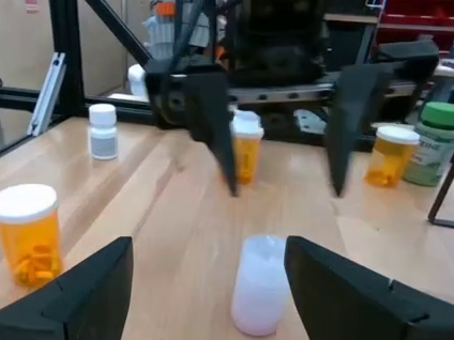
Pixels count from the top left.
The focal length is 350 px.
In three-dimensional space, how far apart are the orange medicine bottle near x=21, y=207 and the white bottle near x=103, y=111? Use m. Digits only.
0.229
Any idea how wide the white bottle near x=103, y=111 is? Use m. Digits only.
0.032
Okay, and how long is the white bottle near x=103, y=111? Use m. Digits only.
0.071
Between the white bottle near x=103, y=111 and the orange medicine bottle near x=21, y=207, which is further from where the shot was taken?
white bottle
